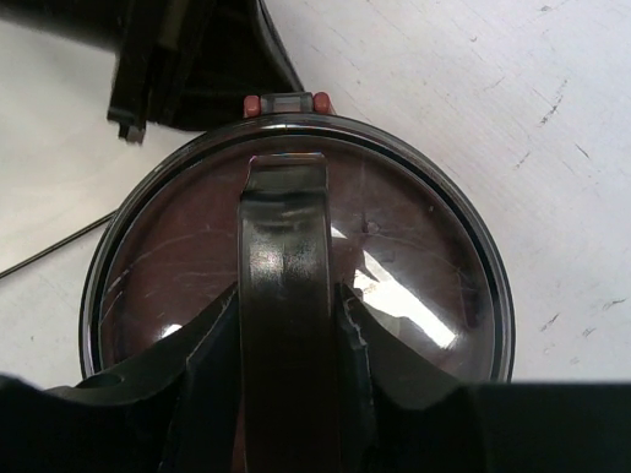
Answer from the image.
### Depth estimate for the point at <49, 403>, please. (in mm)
41

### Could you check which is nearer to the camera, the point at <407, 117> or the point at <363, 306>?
point at <363, 306>

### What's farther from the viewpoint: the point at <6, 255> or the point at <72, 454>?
point at <6, 255>

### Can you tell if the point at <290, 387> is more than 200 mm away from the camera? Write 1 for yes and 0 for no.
0

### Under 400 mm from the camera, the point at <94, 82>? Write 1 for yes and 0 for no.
1

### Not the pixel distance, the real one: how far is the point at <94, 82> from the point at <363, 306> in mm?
272

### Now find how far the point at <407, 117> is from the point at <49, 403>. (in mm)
296

